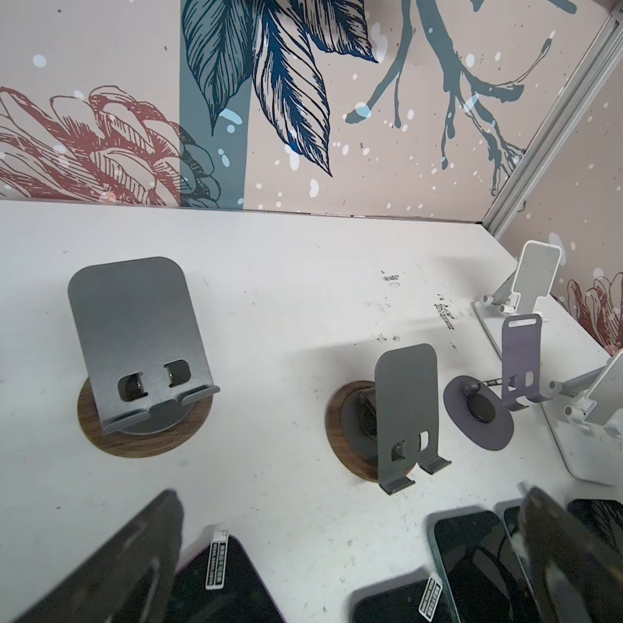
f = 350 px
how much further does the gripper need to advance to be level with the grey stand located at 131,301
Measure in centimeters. 15.1 cm
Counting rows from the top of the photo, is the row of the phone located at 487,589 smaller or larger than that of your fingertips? larger
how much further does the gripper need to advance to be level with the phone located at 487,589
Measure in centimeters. 8.2 cm
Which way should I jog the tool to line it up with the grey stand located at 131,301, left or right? left
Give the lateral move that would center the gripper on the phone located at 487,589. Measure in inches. right by 4.2 in
